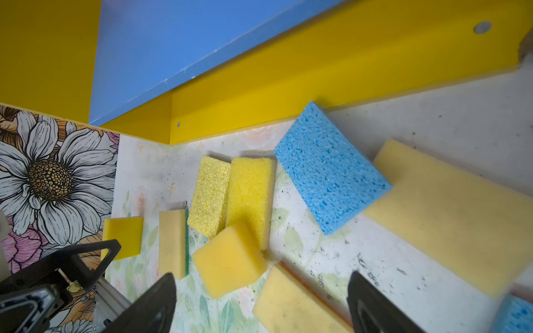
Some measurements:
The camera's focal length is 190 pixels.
- width check, the blue sponge at column 339, row 182 vs 2 inches: is it wider
- yep
- how long the blue sponge at column 339, row 182 in real life
- around 4.7 inches
- Depth check: which is nearer the camera, the blue sponge at column 339, row 182 or the yellow sponge at column 206, row 221?
- the blue sponge
